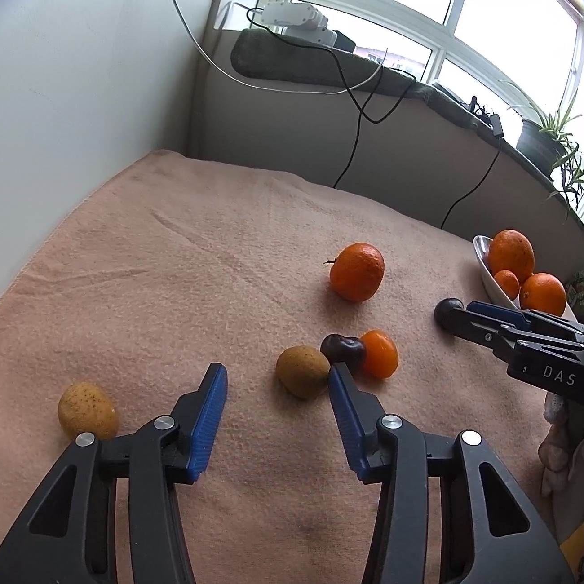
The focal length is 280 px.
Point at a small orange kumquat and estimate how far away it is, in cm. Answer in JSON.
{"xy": [380, 353], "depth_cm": 14.3}
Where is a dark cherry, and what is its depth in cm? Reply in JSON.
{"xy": [342, 351], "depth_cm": 13.5}
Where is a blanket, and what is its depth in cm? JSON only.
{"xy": [149, 270], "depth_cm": 16.1}
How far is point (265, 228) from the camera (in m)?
0.219
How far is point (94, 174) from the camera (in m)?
0.184
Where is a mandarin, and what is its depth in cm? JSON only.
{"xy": [358, 272], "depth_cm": 16.8}
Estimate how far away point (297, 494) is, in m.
0.096
